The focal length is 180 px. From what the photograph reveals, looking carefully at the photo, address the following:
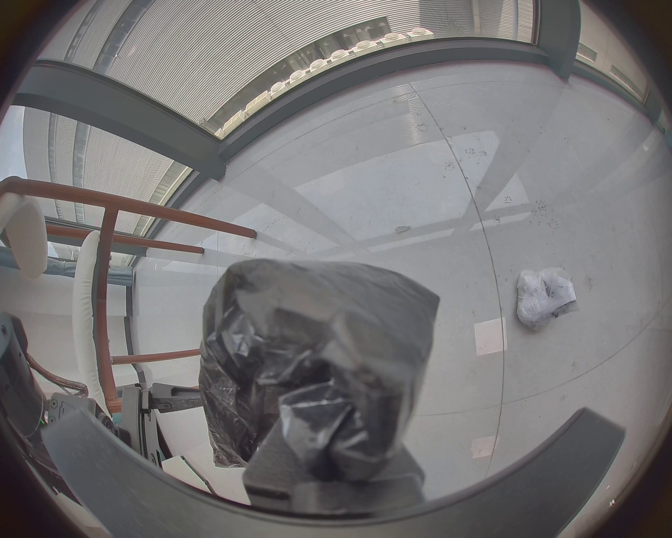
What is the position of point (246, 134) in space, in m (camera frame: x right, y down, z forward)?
(-0.359, -0.545, 0.578)

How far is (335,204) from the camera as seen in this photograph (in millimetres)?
424

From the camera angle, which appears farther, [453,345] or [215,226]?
[215,226]

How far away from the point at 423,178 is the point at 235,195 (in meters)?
0.632

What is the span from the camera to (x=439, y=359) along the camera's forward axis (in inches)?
11.96

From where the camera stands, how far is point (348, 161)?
422 millimetres

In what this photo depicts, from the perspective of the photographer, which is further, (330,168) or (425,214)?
(330,168)

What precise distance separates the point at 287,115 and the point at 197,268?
2.359 ft

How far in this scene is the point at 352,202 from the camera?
1.337ft

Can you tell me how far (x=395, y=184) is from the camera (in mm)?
370

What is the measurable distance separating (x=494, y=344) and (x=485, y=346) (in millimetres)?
18

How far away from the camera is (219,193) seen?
26.17 inches

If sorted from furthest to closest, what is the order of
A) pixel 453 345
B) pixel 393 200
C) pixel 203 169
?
pixel 203 169 → pixel 393 200 → pixel 453 345

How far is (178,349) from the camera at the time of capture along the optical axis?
73.8 centimetres

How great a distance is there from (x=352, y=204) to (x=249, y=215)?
35.4cm

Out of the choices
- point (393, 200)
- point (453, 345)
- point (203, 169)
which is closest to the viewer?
point (453, 345)

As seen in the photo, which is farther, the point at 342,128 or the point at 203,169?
the point at 203,169

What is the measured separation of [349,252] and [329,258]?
51 mm

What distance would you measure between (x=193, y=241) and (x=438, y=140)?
101.9 centimetres

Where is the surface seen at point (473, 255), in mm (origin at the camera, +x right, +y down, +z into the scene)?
(263, -29, 299)

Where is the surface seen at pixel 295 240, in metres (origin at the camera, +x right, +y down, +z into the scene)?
(-0.104, -0.076, 0.460)

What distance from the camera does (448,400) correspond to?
282mm

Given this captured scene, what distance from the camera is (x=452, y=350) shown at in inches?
11.66
